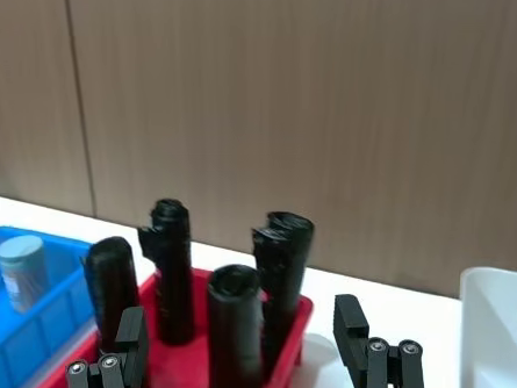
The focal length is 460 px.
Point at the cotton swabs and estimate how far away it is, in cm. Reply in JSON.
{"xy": [21, 270], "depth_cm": 51.0}
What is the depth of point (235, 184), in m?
0.635
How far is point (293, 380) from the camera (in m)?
0.451
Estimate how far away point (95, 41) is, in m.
0.650
